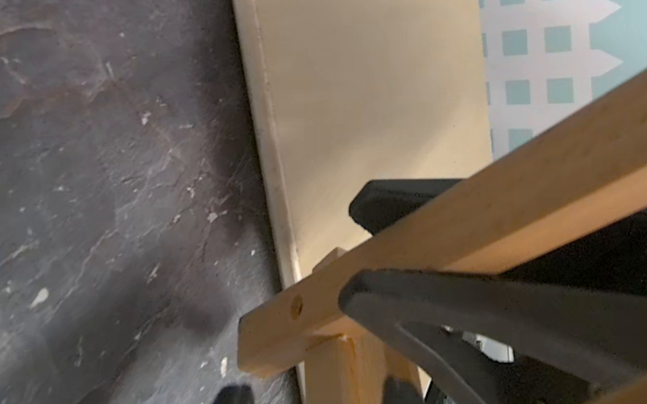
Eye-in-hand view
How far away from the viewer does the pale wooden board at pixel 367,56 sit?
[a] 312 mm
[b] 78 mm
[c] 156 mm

a

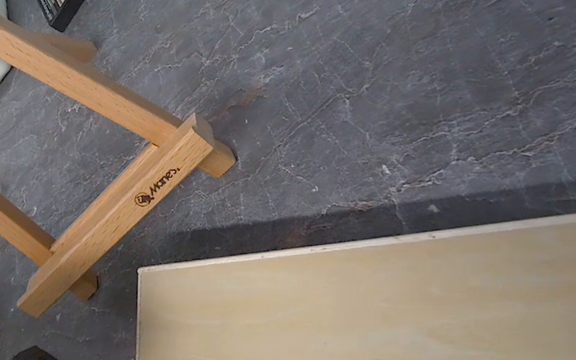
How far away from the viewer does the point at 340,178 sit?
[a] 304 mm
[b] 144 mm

a

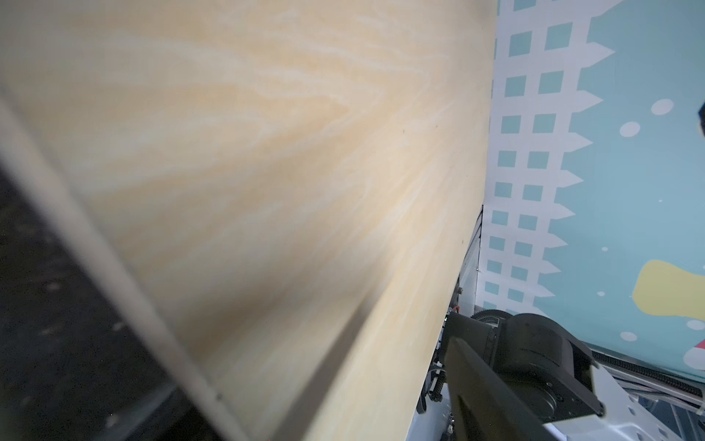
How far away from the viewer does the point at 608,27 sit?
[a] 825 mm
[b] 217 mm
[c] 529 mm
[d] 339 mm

d

